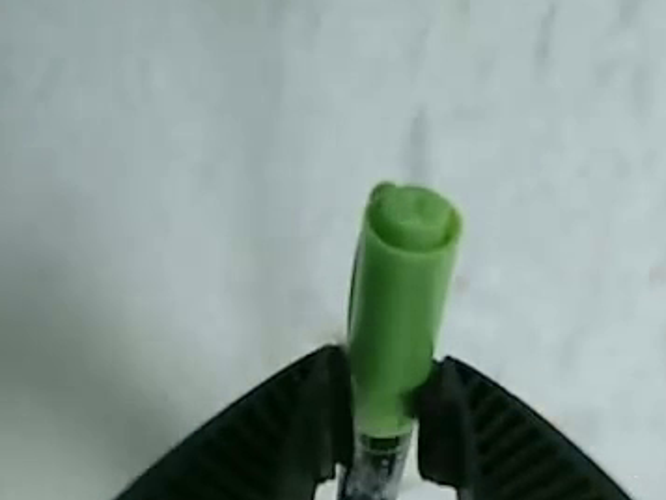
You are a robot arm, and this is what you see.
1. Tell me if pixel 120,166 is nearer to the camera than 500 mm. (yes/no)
Yes
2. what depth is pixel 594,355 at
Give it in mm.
236 mm
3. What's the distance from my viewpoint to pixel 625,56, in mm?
216 mm
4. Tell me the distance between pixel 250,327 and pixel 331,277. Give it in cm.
2.7 cm
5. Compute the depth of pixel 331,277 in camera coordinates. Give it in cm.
23.6 cm
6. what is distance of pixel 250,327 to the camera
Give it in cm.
24.1 cm
